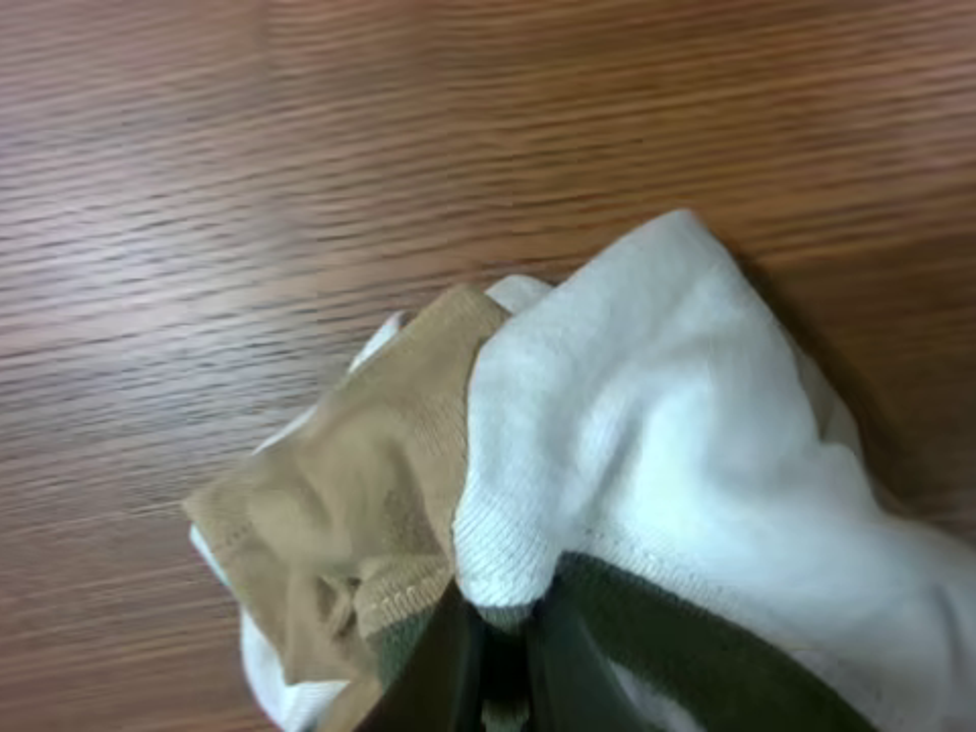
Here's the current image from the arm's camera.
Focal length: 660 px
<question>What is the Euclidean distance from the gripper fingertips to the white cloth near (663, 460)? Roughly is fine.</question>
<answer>3 cm</answer>
